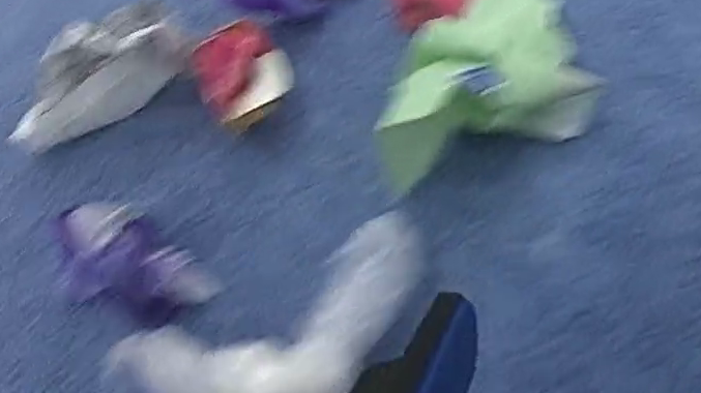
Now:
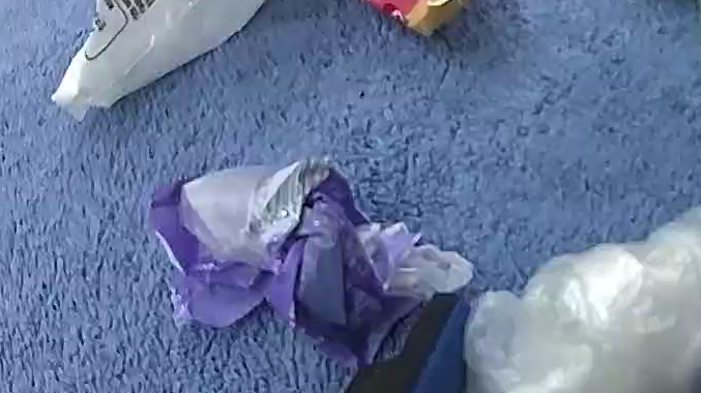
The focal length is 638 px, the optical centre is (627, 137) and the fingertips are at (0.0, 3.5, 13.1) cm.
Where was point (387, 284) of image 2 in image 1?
[156, 289]
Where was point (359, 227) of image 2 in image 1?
[149, 252]
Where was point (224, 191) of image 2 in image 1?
[91, 217]
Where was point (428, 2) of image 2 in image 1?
[237, 113]
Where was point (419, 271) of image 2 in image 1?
[182, 284]
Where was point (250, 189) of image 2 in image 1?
[99, 219]
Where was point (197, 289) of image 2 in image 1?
[76, 273]
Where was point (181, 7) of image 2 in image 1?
[99, 90]
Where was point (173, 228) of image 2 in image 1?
[64, 234]
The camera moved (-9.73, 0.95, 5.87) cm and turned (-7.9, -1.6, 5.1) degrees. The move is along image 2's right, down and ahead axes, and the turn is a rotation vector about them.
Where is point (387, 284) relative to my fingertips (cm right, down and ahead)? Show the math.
Same point in image 1: (156, 289)
Lens distortion: too large to triangulate
Depth by eye ≈ 11.5 cm
Right of the camera ≈ -4.6 cm
Down from the camera ≈ 2.9 cm
Offset = (right, down, depth) − fingertips = (-4.6, 2.9, 11.5) − (0.0, 3.5, 13.1) = (-4.6, -0.6, -1.6) cm
Between the fingers? maybe
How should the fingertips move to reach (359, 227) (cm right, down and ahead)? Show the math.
Same point in image 1: (149, 252)
Lens distortion: too large to triangulate
Depth by eye ≈ 12.0 cm
Right of the camera ≈ -5.4 cm
Down from the camera ≈ 1.8 cm
Offset = (right, down, depth) − fingertips = (-5.4, 1.8, 12.0) − (0.0, 3.5, 13.1) = (-5.4, -1.7, -1.1) cm
Between the fingers? no
